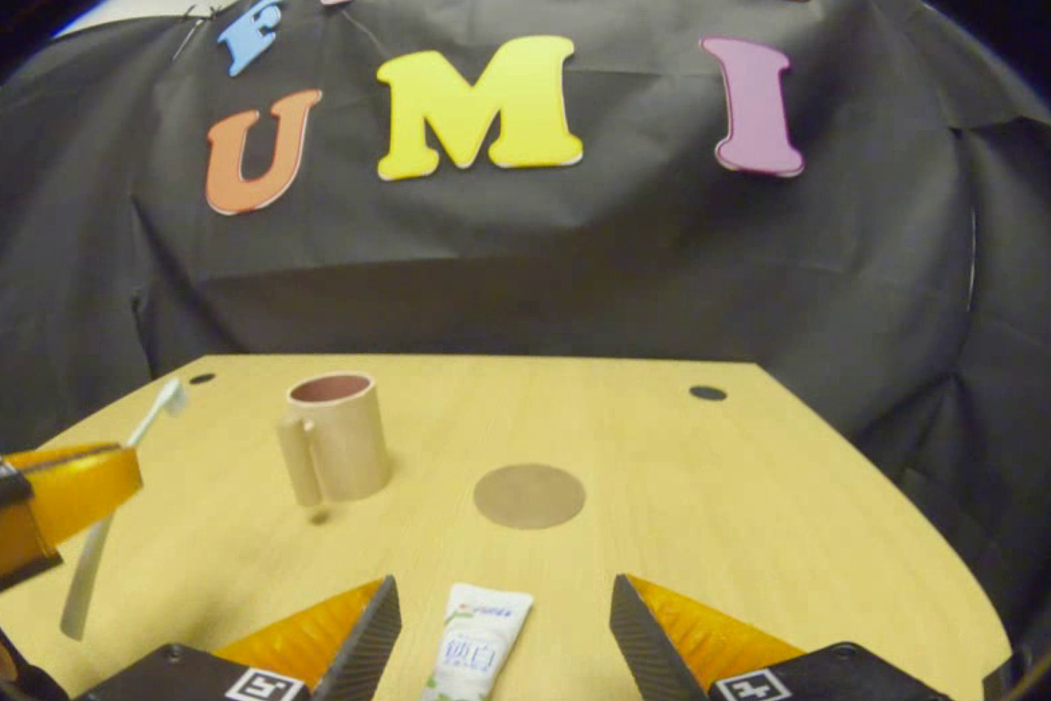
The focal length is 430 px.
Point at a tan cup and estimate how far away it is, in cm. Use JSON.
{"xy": [330, 425], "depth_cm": 34.1}
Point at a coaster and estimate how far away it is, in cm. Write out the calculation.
Position in the image: (528, 496)
Edges: (474, 496), (584, 496)
Span in the image = 584 - 474 = 110 px
Actual span ≈ 9.7 cm
Distance from the camera = focal length · actual span / span in the image = 430 · 9.7 / 110 = 37.9 cm
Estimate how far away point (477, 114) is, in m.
0.582
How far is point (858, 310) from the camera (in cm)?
52.5
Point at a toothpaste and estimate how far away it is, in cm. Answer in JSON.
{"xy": [486, 613], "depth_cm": 23.0}
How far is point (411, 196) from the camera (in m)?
0.664
